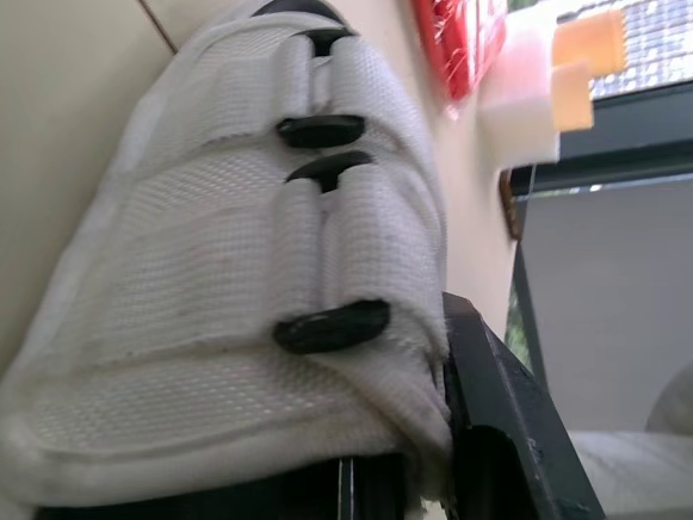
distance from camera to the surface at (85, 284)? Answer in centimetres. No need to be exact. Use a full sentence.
From the viewpoint of this photo, the surface at (85, 284) is 7 cm away.
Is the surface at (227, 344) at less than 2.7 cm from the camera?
no
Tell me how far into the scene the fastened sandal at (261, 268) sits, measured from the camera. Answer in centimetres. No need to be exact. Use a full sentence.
The z-distance from the camera to the fastened sandal at (261, 268) is 6 cm.
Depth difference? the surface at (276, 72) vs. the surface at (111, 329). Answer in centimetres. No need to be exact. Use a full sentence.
From the viewpoint, the surface at (276, 72) is farther than the surface at (111, 329) by approximately 2 cm.
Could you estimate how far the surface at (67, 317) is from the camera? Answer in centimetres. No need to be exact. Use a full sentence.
The surface at (67, 317) appears at a camera distance of 7 cm.
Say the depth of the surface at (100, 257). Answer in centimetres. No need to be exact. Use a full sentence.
The surface at (100, 257) lies at roughly 8 cm from the camera.
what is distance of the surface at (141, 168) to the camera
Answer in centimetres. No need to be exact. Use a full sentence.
The camera sees the surface at (141, 168) at a depth of 9 cm.
